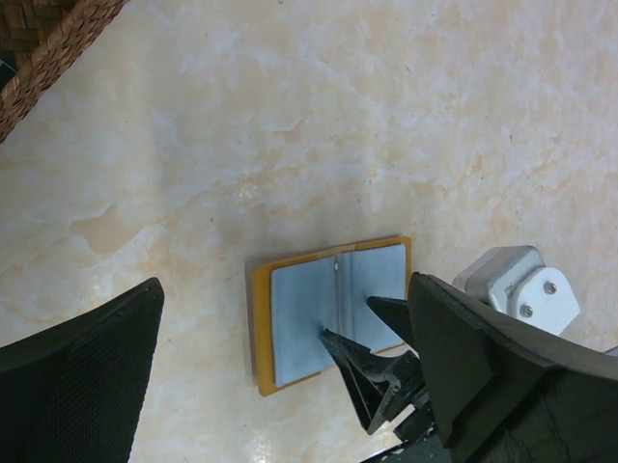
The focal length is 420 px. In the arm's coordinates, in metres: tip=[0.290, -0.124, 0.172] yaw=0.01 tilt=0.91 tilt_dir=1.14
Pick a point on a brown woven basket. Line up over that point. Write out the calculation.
Brown woven basket: at (10, 21)
Going straight down, the gripper lands at: (182, 243)
Offset right in the image ≈ -0.095 m
Offset up in the image ≈ 0.127 m
Image right, in the arm's axes = (cos(yaw), sin(yaw)) = (cos(0.01), sin(0.01)) = (1.000, 0.010)
Image up, in the arm's axes = (-sin(yaw), cos(yaw)) = (-0.010, 1.000)
Move = offset right × image right + offset up × image up = -0.095 × (1.000, 0.010) + 0.127 × (-0.010, 1.000) = (-0.096, 0.126) m
Target = tip + move = (0.290, -0.124) + (-0.096, 0.126) = (0.194, 0.002) m
Distance to move = √((-0.096)² + 0.126²) = 0.158 m
Already lined up (within 0.02 m)? 0.158 ≥ 0.02, so no
